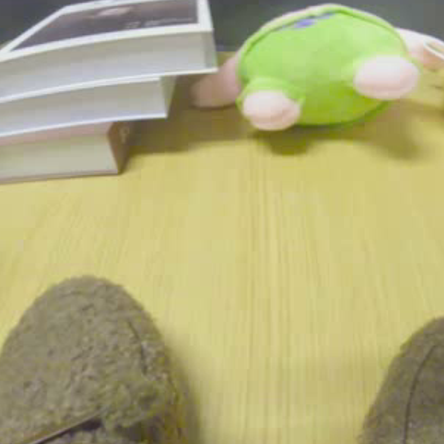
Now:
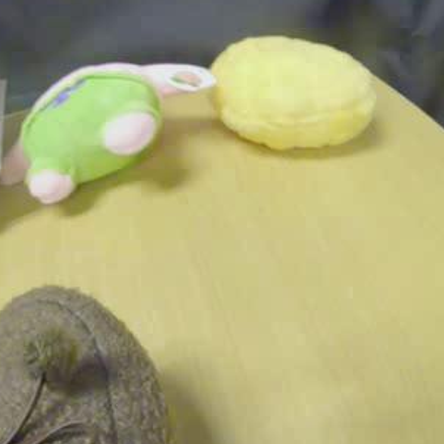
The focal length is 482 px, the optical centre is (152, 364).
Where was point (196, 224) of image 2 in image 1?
[434, 200]
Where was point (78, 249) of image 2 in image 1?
[280, 190]
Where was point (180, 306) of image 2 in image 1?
[418, 285]
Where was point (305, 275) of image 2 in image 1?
out of view
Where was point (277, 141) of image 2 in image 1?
out of view
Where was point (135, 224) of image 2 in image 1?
[353, 184]
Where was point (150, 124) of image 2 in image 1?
[413, 75]
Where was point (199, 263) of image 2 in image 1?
[440, 243]
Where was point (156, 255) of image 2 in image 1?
[389, 220]
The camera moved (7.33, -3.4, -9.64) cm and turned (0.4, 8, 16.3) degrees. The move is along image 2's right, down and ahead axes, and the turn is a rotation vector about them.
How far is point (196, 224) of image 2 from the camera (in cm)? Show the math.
In image 1: (434, 200)
Lens distortion: too large to triangulate
Depth by eye ≈ 38.9 cm
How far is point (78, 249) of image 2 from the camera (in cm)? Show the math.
In image 1: (280, 190)
Lens distortion: too large to triangulate
Depth by eye ≈ 39.9 cm
